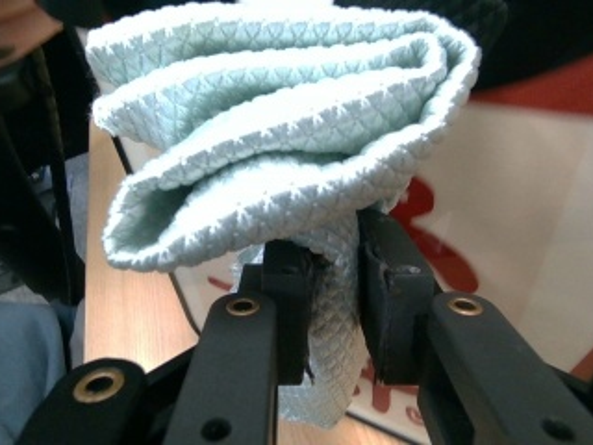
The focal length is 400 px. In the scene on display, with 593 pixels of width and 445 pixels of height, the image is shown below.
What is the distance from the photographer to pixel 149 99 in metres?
0.077

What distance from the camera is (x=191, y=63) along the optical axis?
0.075m

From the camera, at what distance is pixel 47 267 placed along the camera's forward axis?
397 millimetres

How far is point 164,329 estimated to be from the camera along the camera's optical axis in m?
0.232

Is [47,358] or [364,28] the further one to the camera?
[47,358]

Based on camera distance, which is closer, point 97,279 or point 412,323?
point 412,323

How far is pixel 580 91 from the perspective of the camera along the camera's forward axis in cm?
7.1

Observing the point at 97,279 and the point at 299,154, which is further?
the point at 97,279

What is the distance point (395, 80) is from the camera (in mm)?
69

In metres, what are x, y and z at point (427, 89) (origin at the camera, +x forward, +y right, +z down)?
(0.070, 0.023, -0.023)

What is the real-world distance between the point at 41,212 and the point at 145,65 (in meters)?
0.359

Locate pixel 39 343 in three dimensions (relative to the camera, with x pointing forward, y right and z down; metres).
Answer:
(0.254, -0.164, 0.078)

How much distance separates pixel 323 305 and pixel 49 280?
41.1 cm

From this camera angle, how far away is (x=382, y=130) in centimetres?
7.3

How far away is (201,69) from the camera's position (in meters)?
0.075

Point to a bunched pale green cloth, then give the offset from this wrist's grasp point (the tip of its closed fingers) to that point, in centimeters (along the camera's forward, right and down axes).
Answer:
(277,139), offset (-4.0, -1.2, -2.3)

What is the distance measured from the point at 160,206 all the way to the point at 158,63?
28 millimetres

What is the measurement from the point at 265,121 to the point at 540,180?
59 millimetres
